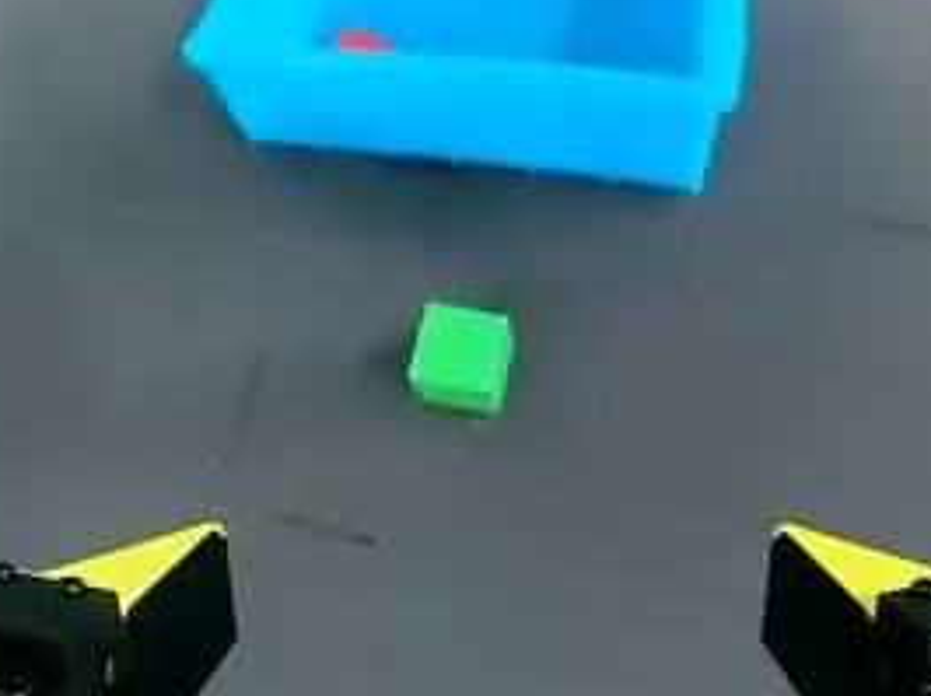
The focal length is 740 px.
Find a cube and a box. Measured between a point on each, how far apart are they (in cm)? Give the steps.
Cube: pixel (463, 354), depth ≈ 26.0 cm
Box: pixel (463, 113), depth ≈ 29.0 cm
Difference in the image plane ≈ 9.3 cm
Depth difference = 29.0 − 26.0 = 3.0 cm
Straight-line distance = √(difference in the image plane² + depth difference²) = √(9.3² + 3.0²) = 9.8 cm
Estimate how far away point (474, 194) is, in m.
0.322
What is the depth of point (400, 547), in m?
0.259
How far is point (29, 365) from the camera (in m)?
0.304
